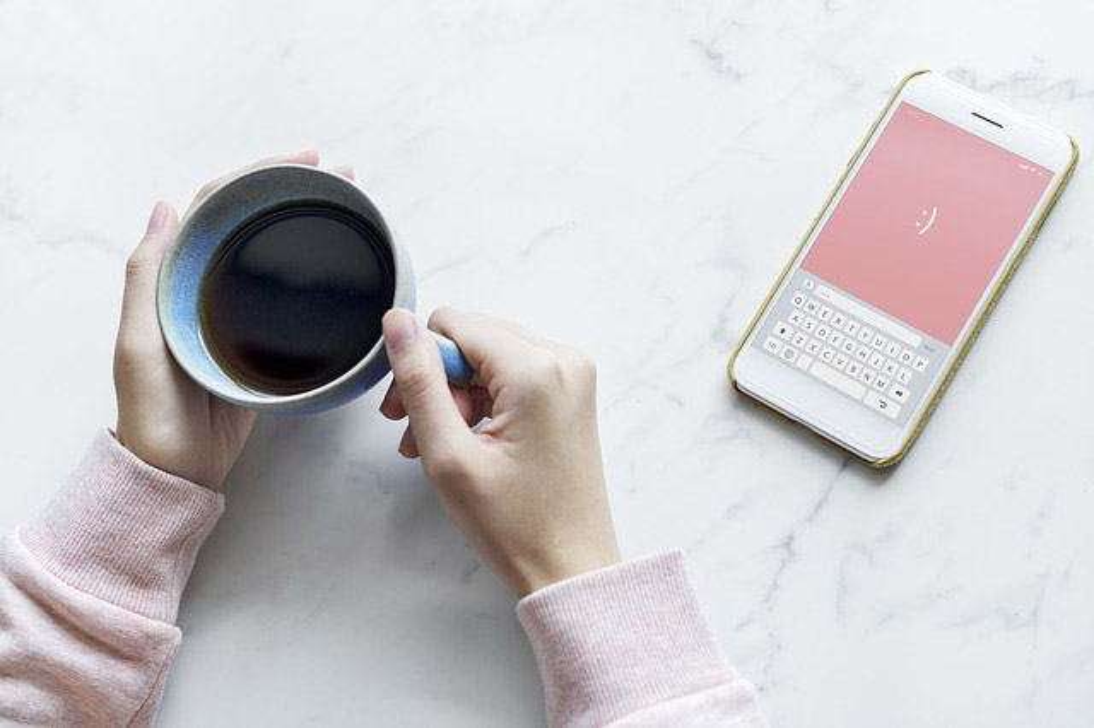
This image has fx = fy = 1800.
How far back from the lens is the smartphone at pixel column 903, row 267? Use centimetres. Just the number.
Answer: 66.2
Do you know how wide the blue ceramic mug at pixel column 219, row 233 is? Use centimetres. Just the number.
Answer: 8.4
How long is the smartphone at pixel column 903, row 267 in actual size? Use centimetres. Just the number.
Answer: 13.8
How broad is the smartphone at pixel column 903, row 267? Use centimetres. Just the number.
Answer: 7.1
Along whichever side is longest, how long is the gold phone case? Use centimetres. Just the number.
Answer: 14.2
gripper aperture needed for the gold phone case? Use centimetres. Just the number.
Answer: 7.1
